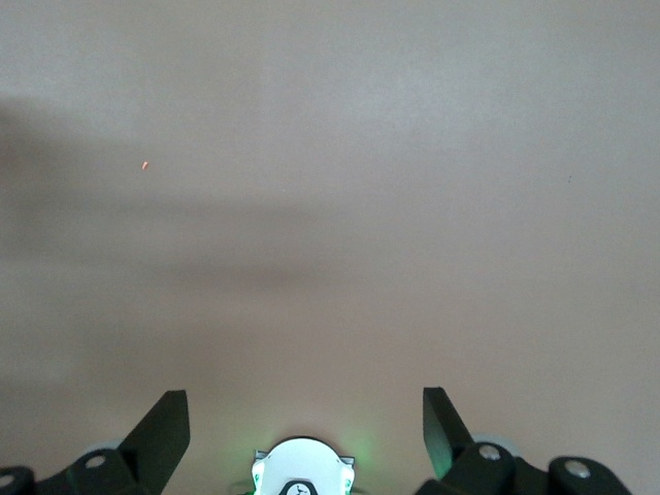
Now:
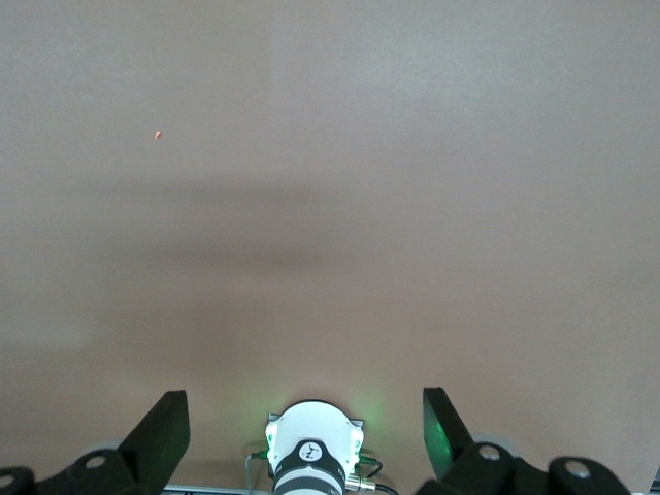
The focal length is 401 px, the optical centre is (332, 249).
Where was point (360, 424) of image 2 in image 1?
[350, 461]
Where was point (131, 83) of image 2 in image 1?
[119, 113]
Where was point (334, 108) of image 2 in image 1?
[324, 140]
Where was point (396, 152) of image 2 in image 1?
[386, 183]
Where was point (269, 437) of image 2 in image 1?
[256, 477]
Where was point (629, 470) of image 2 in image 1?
out of view
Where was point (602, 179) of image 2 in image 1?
[591, 212]
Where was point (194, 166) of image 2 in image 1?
[181, 197]
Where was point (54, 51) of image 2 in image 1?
[42, 81]
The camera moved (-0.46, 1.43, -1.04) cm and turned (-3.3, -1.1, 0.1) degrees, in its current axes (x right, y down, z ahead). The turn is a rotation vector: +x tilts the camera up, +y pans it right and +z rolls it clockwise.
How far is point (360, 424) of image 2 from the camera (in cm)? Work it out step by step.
Same point in image 1: (350, 461)
Lens distortion: small
Without the rotation = (350, 461) rotated by (3.3, 1.1, -0.1) degrees = (357, 432)
Parallax in y = 432 - 424 = 8 px, too small to triangulate
Depth by eye ≈ 77.6 cm
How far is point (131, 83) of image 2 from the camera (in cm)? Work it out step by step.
Same point in image 1: (119, 113)
Lens distortion: small
Without the rotation = (119, 113) rotated by (3.3, 1.1, -0.1) degrees = (124, 89)
Parallax in x = 124 - 131 = -7 px, too small to triangulate
Depth by eye ≈ 60.1 cm
